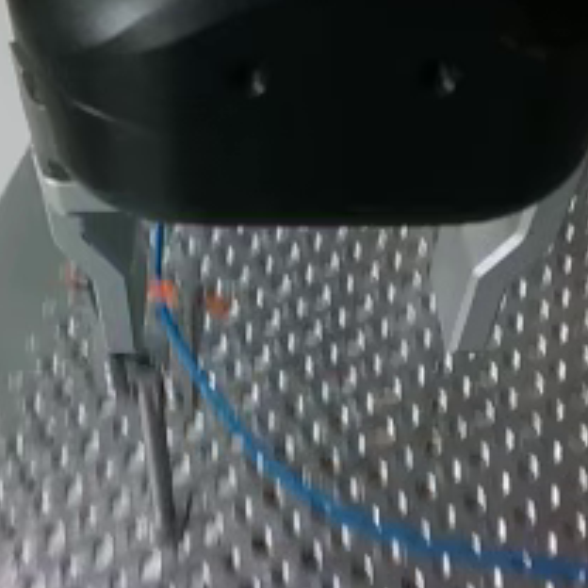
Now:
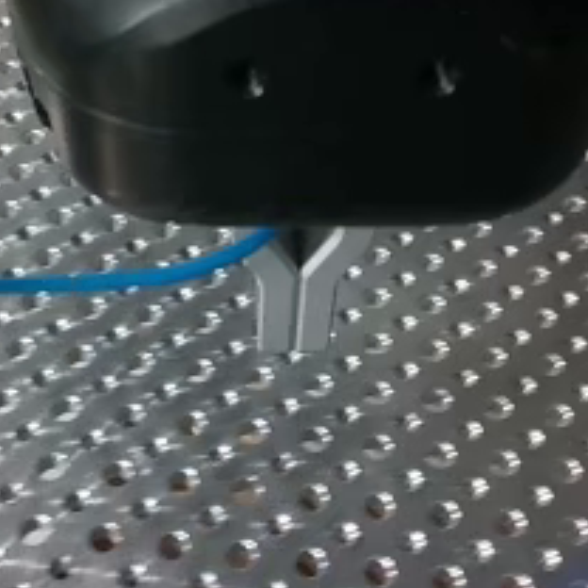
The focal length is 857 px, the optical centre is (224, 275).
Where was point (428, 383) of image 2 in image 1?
[572, 379]
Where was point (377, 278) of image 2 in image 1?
[540, 294]
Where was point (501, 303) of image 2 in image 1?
out of view
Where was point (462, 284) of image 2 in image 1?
out of view
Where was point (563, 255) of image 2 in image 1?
out of view
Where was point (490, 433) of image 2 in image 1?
out of view
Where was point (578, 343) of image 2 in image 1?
out of view
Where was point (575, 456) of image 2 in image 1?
out of view
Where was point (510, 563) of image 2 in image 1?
out of view
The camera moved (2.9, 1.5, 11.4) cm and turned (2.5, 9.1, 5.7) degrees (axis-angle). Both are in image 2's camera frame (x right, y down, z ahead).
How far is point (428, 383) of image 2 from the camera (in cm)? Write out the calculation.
In image 1: (572, 379)
Lens distortion: small
Corrected for the turn = (572, 379) rotated by (-2.5, -9.1, -5.7) degrees = (433, 384)
Parallax in x = 433 − 428 = 5 px, too small to triangulate
Depth ≈ 28.9 cm
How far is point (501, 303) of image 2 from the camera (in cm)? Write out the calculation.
In image 1: out of view, so can't triangulate
Depth ≈ 31.3 cm
